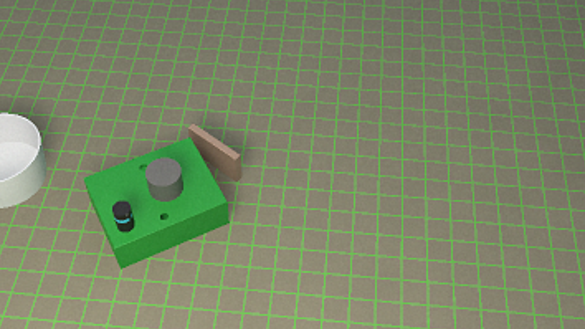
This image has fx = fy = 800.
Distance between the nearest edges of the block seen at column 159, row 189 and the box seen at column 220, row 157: 0.2 inches
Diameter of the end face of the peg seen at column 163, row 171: 1.1 inches
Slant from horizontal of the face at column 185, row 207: 2°
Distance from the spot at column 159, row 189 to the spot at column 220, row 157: 2.9 inches
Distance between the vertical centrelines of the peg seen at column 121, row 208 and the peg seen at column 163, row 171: 1.8 inches
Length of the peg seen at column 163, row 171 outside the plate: 0.8 inches
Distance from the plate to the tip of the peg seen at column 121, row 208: 0.9 inches
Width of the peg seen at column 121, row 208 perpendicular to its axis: 0.6 inches
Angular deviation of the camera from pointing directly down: 38°
